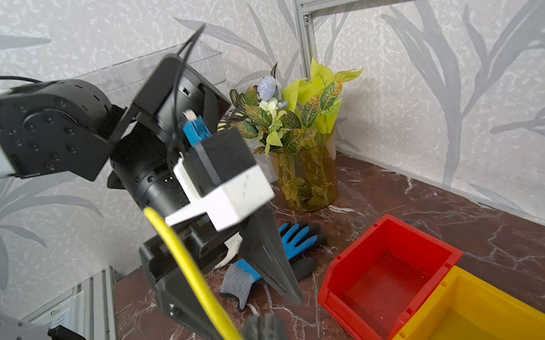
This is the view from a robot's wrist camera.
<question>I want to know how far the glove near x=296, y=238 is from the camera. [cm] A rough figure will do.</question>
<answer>I'd say 52 cm.</answer>
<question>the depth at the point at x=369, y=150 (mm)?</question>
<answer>That's 759 mm.</answer>
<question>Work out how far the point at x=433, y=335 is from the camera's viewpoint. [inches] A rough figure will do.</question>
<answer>It's about 14 in away.</answer>
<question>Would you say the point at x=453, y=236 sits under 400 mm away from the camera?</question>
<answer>no</answer>
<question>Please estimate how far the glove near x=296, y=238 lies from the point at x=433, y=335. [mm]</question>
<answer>Around 257 mm, point to point.</answer>
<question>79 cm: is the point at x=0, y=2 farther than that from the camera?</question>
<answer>no</answer>
